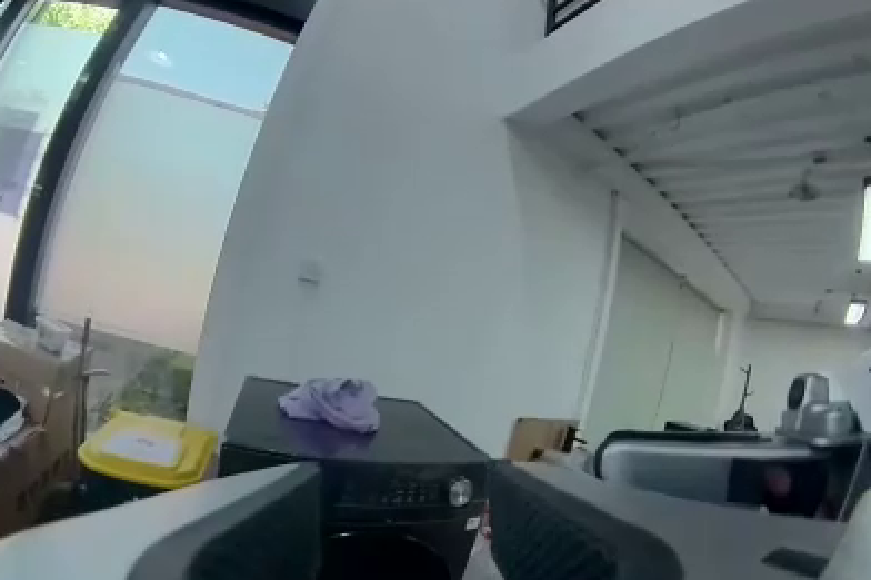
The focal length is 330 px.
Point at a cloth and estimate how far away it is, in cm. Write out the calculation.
Pixel: (343, 403)
Edge pixels: (281, 405), (374, 405)
Size in pixels = 374 - 281 = 93 px
True size ≈ 22.3 cm
Depth = focal length · true size / size in pixels = 330 · 22.3 / 93 = 79.1 cm
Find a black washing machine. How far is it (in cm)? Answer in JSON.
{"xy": [407, 485], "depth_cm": 61.5}
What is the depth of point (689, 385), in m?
3.285
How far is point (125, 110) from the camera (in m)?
1.222
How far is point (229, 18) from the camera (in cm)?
136.9
